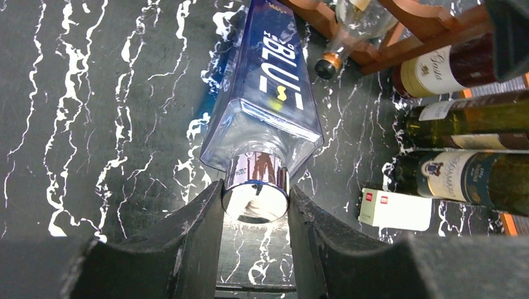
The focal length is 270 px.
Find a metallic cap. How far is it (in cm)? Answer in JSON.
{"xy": [256, 183], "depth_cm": 12.2}
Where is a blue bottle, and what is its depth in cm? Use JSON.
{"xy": [263, 139], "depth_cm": 14.4}
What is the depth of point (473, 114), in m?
0.347
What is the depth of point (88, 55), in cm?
32.2
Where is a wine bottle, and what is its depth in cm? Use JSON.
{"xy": [481, 179], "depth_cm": 32.1}
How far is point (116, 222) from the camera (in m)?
0.337
